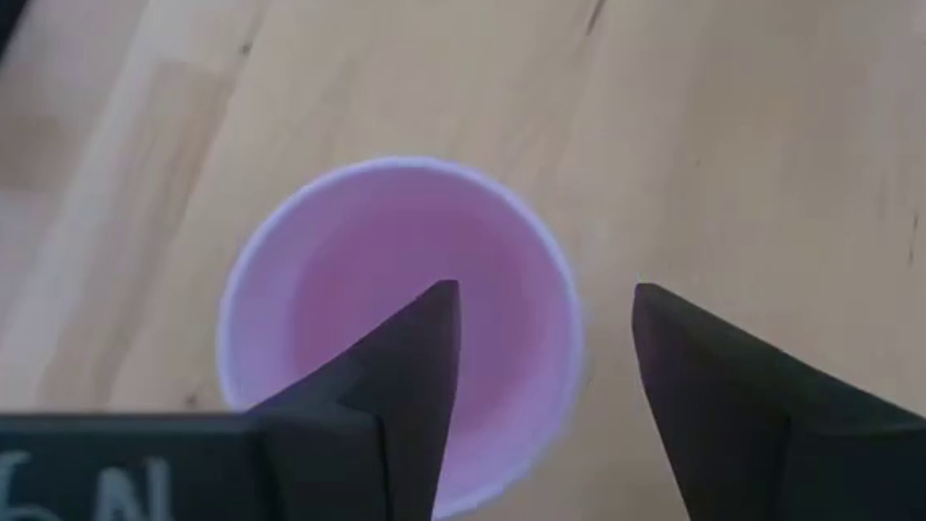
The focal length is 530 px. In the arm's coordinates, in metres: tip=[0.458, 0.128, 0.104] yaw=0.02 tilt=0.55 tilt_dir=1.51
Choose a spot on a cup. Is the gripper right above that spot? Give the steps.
Cup: at (323, 244)
Spot straight below the gripper: (536, 318)
Offset right in the picture ≈ -0.058 m
Offset up in the picture ≈ 0.019 m
Picture right, in the arm's axes = (cos(yaw), sin(yaw)) = (cos(0.02), sin(0.02)) = (1.000, 0.020)
Picture up, in the arm's axes = (-sin(yaw), cos(yaw)) = (-0.020, 1.000)
Move = offset right · picture right + offset up · picture up = -0.058 · (1.000, 0.020) + 0.019 · (-0.020, 1.000) = (-0.058, 0.018) m
New position = tip + move = (0.458, 0.128) + (-0.058, 0.018) = (0.400, 0.146) m
Distance to move = √((-0.058)² + 0.018²) = 0.061 m
Lined up (within 0.02 m)? 0.061 ≥ 0.02, so no
